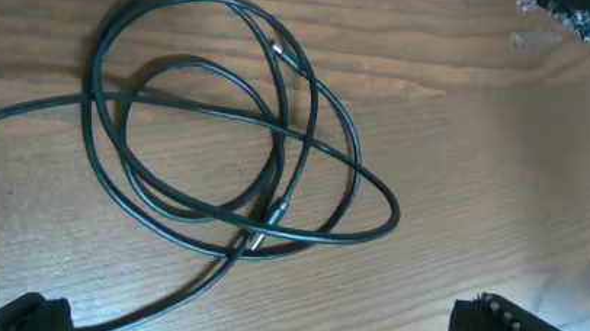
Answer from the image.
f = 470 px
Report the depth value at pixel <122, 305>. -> 0.248 meters.
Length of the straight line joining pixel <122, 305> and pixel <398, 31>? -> 0.276 meters.
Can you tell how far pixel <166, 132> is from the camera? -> 0.265 meters.
